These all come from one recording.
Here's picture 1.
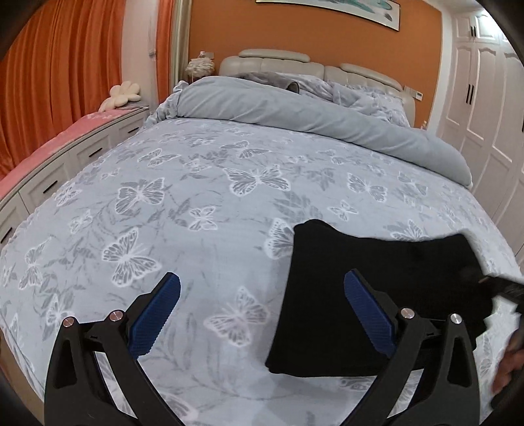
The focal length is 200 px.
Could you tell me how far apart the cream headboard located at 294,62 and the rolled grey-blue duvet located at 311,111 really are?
approx 101.6 centimeters

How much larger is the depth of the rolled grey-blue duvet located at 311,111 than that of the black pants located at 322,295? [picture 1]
The rolled grey-blue duvet located at 311,111 is 56.6 centimeters farther back.

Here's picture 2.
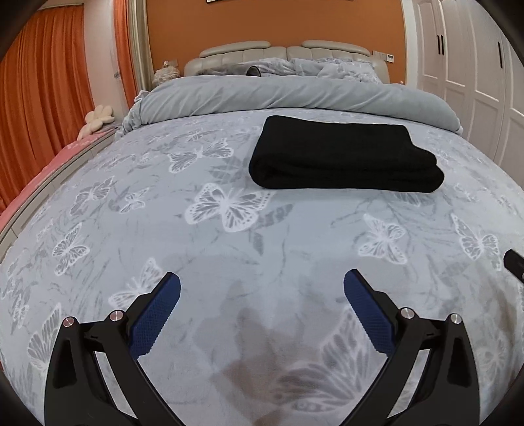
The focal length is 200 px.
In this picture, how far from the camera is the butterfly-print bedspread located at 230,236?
Somewhere near 21.3 centimeters.

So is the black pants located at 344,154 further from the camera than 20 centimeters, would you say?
yes

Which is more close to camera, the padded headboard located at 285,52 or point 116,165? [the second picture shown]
Point 116,165, it seems.

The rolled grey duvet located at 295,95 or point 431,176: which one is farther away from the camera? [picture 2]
That's the rolled grey duvet located at 295,95.

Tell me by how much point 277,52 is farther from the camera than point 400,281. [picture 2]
115.1 centimeters.

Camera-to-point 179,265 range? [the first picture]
Depth: 26.7 centimeters.

